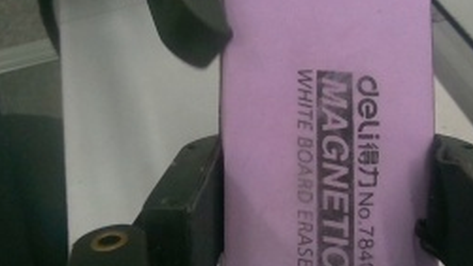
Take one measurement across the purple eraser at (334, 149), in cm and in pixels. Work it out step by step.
True span ≈ 4.4 cm
Endpoints: (225, 150), (428, 149)
Span in the image = sqrt((428 - 225)^2 + (150 - 149)^2) = 203 px
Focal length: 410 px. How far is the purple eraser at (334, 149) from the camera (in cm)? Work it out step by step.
Distance = focal length * true span / span in the image = 410 * 4.4 / 203 = 8.9 cm
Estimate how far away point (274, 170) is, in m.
0.085
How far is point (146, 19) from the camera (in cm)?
24.9
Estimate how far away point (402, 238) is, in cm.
8.7
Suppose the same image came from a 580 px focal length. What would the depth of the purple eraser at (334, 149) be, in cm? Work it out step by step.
Distance = focal length * true span / span in the image = 580 * 4.4 / 203 = 12.6 cm
